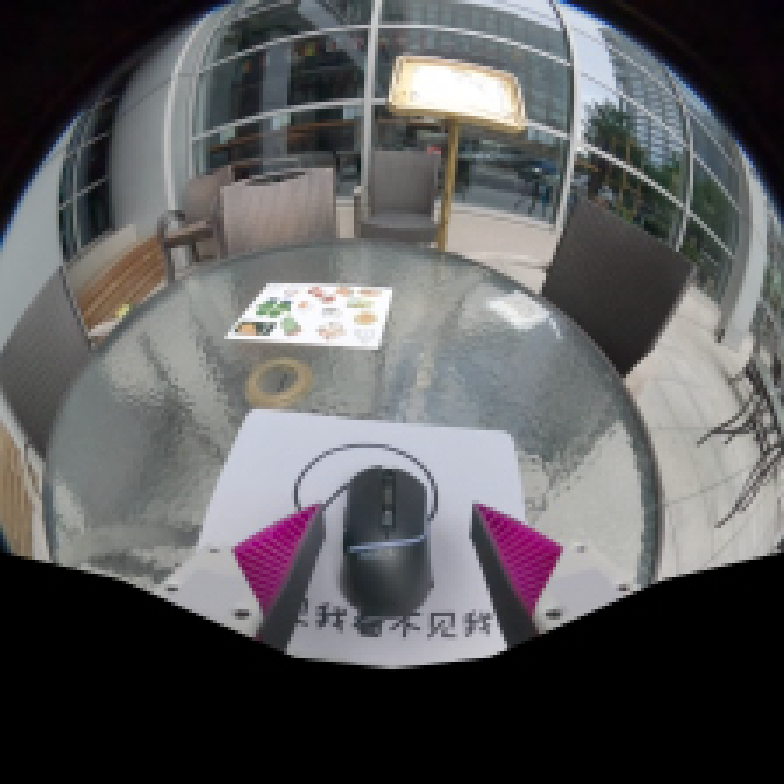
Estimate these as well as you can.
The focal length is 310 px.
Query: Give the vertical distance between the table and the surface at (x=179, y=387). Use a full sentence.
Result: The surface at (x=179, y=387) is 0 mm above the table.
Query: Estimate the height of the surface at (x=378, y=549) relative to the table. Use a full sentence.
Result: Relative to the table, the height of the surface at (x=378, y=549) is 43 mm.
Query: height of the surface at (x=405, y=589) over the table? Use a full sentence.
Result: The surface at (x=405, y=589) is 32 mm above the table.
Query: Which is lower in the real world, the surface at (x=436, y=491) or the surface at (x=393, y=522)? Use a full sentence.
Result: Of the surface at (x=436, y=491) and the surface at (x=393, y=522), the surface at (x=436, y=491) is lower.
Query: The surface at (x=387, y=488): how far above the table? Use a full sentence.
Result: Measured up from the table, the surface at (x=387, y=488) is at 32 mm.
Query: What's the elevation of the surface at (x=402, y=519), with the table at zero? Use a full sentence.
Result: The surface at (x=402, y=519) is 38 mm above the table.
